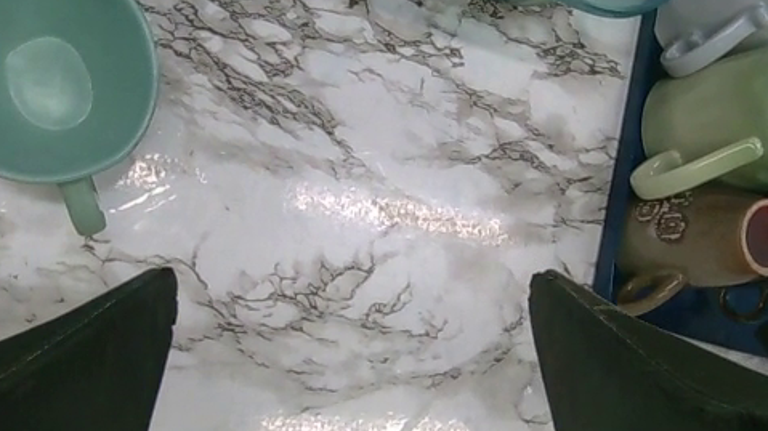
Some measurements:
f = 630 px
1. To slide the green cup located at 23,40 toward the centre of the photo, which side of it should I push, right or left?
Left.
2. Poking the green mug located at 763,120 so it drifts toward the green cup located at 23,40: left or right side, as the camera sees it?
Right.
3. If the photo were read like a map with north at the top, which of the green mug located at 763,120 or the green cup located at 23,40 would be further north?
The green cup.
